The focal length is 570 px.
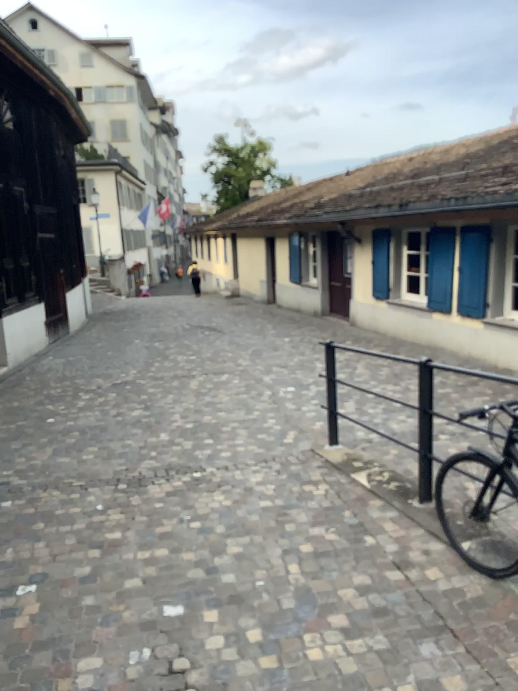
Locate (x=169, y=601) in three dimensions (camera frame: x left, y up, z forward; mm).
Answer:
(433, -1301, 2791)

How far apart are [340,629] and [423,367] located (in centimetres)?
163

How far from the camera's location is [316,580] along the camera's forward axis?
9.66 feet

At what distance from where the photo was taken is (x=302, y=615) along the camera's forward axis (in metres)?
2.64

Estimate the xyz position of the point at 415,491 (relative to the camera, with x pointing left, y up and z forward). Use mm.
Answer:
(-1088, -1058, 3906)

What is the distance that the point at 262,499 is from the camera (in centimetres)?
402

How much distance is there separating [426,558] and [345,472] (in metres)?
1.39

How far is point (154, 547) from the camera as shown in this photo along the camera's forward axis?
3.34 metres

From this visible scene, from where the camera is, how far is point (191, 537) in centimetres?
347

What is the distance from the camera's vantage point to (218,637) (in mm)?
2508

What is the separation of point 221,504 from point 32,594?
4.55ft

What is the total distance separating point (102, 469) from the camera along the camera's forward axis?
15.4ft

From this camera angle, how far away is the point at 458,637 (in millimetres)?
2426

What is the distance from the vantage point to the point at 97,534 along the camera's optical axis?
11.6 ft

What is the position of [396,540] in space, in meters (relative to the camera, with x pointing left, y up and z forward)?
(-0.82, -1.19, 3.33)
